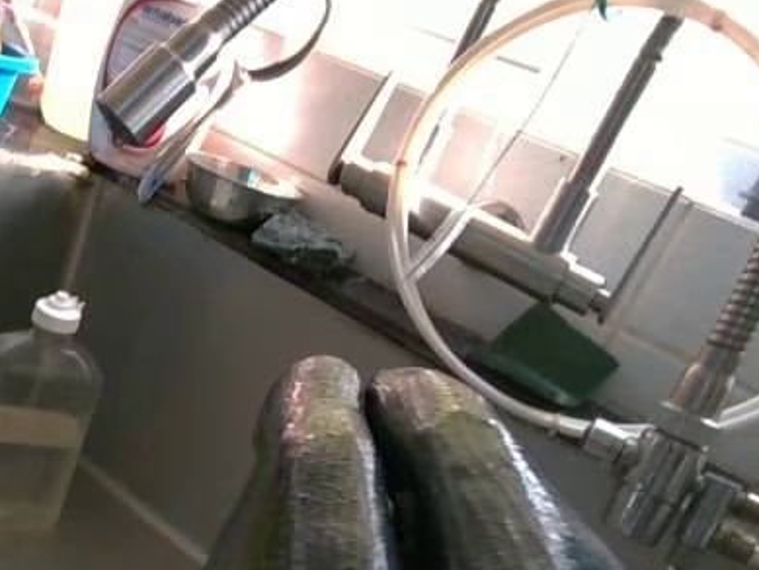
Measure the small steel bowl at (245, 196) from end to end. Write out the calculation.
True size ≈ 7.4 cm
Edges: (185, 178), (282, 208)
Apparent size = sqrt((282 - 185)^2 + (208 - 178)^2) = 102 px
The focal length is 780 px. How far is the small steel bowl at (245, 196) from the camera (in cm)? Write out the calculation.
Distance from the camera = focal length * true size / apparent size = 780 * 7.4 / 102 = 56.6 cm
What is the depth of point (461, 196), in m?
0.480
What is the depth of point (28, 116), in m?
0.601
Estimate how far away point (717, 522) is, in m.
0.282
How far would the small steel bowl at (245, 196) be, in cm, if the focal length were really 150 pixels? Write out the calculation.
Distance from the camera = focal length * true size / apparent size = 150 * 7.4 / 102 = 10.9 cm
